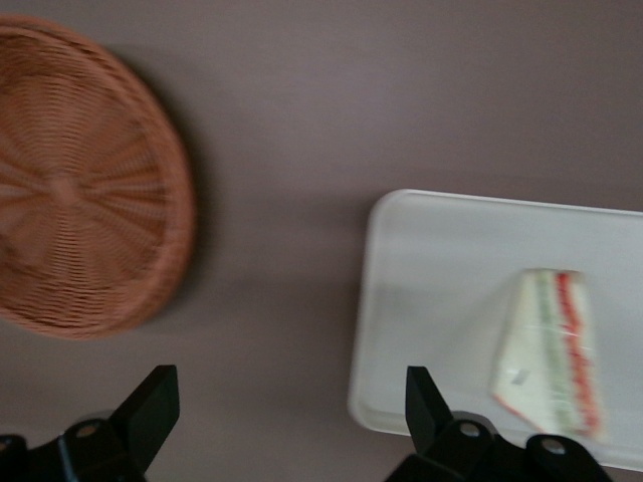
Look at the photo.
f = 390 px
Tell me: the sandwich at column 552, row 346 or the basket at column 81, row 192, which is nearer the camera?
the sandwich
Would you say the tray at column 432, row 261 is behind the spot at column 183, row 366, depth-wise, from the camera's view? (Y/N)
N
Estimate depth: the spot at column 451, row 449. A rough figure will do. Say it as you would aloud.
ninety-six millimetres
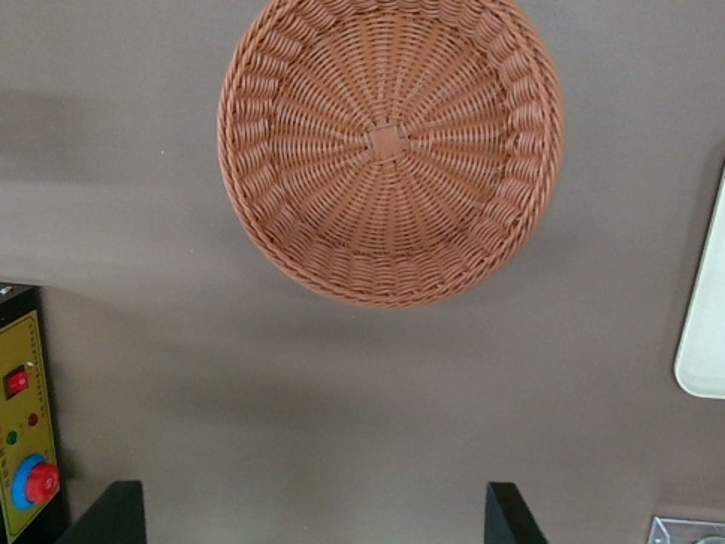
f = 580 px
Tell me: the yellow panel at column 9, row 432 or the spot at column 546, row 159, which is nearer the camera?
the spot at column 546, row 159
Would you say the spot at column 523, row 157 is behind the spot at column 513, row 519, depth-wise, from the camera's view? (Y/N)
Y
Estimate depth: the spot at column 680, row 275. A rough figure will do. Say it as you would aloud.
five hundred sixty-four millimetres
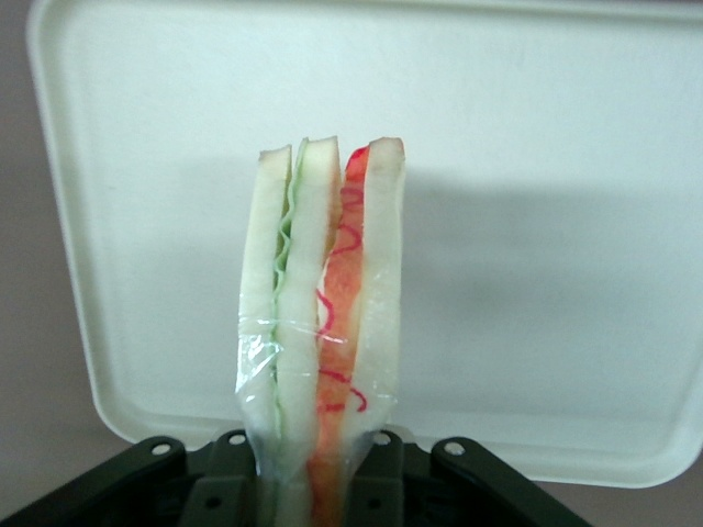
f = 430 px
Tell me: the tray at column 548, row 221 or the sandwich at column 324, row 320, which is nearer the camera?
the sandwich
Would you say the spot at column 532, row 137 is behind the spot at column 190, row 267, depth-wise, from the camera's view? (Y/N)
N
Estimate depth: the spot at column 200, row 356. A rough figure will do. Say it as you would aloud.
two hundred seventy millimetres
